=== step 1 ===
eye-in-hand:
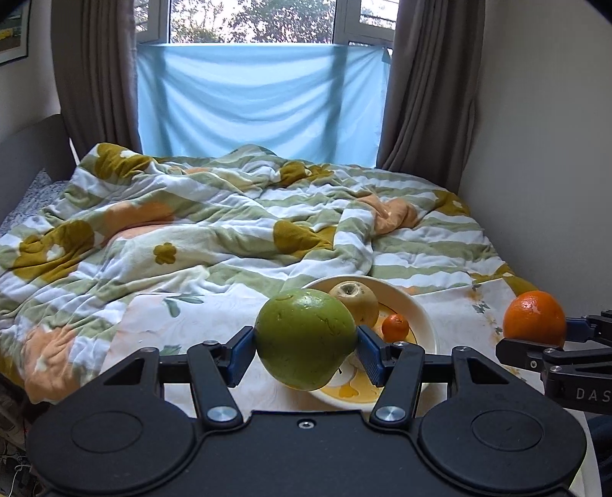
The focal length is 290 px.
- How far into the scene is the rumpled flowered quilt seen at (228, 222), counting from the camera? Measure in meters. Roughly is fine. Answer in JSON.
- {"result_m": 0.76}
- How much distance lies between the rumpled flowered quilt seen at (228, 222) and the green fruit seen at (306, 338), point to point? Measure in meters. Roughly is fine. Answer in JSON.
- {"result_m": 0.70}
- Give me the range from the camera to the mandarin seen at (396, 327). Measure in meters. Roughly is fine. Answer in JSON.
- {"result_m": 0.32}
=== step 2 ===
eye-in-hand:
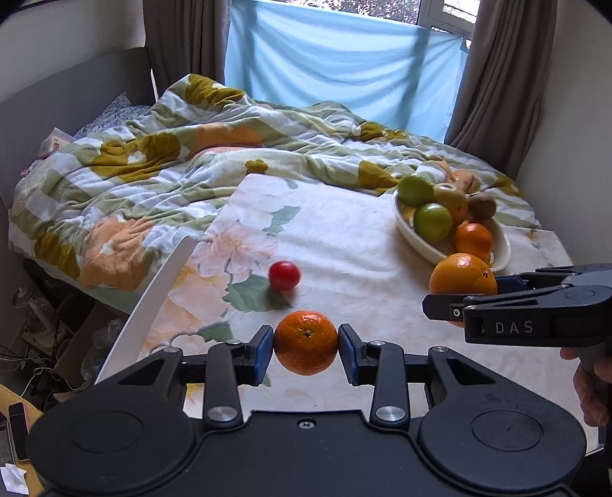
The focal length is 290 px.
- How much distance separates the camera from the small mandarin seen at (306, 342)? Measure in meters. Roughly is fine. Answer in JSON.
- {"result_m": 0.13}
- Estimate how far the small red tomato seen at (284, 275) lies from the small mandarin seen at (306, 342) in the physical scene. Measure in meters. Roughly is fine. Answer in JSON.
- {"result_m": 0.14}
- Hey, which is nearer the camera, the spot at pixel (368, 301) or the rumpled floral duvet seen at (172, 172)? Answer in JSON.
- {"result": "spot at pixel (368, 301)"}
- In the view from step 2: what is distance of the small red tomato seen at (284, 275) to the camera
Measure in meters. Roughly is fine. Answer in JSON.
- {"result_m": 0.27}
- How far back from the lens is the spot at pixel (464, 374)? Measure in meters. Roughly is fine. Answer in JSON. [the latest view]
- {"result_m": 0.08}
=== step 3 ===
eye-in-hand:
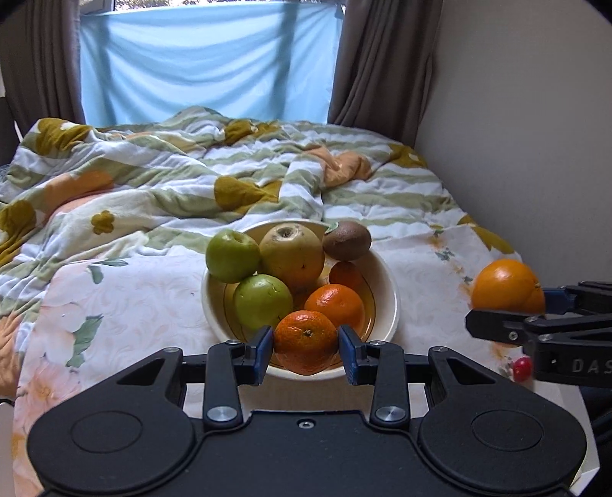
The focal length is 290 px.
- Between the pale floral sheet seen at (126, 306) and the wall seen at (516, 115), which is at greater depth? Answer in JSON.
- {"result": "wall"}
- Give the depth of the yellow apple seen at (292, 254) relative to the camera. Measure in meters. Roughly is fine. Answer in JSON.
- {"result_m": 0.26}
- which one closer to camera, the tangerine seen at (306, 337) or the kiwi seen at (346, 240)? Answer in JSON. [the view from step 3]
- {"result": "tangerine"}
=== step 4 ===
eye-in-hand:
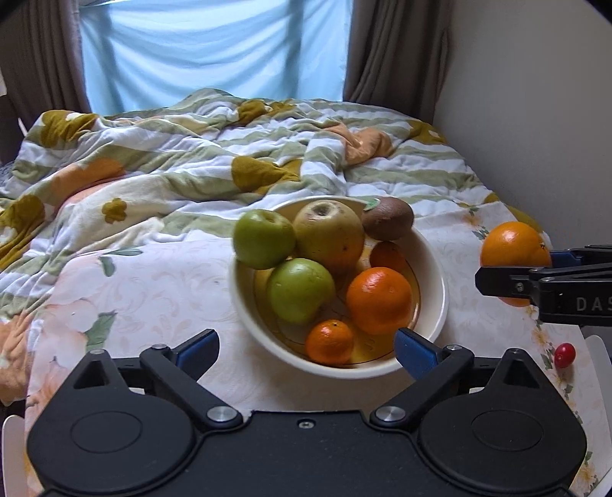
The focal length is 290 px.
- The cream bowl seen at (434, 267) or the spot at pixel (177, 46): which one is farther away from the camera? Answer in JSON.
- {"result": "spot at pixel (177, 46)"}
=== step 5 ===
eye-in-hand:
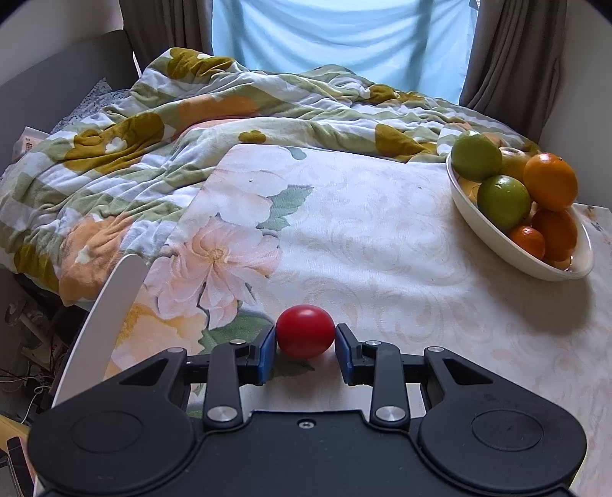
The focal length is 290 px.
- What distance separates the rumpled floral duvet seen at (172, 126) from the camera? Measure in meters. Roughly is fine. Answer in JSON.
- {"result_m": 0.66}
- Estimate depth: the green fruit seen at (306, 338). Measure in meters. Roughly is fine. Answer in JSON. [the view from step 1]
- {"result_m": 0.12}
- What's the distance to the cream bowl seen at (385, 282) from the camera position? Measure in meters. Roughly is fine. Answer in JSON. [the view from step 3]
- {"result_m": 0.29}
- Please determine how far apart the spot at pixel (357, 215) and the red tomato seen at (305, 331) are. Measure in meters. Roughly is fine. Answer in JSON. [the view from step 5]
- {"result_m": 0.13}
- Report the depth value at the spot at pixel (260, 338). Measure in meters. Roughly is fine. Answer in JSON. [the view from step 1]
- {"result_m": 0.13}
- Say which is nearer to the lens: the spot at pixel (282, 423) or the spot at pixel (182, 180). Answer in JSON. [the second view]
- {"result": "spot at pixel (282, 423)"}
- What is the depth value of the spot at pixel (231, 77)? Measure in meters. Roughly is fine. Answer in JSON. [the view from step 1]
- {"result_m": 1.11}
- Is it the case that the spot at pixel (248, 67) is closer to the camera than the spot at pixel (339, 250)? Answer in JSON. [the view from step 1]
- {"result": false}
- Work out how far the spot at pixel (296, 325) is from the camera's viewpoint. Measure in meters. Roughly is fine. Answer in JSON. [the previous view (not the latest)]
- {"result_m": 0.21}
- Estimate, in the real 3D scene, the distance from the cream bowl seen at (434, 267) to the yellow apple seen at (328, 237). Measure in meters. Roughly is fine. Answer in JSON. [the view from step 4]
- {"result_m": 0.11}
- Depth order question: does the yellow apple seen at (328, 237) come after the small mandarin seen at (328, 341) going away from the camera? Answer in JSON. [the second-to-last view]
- {"result": true}
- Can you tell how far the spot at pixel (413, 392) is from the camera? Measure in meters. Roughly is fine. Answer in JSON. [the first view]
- {"result_m": 0.07}
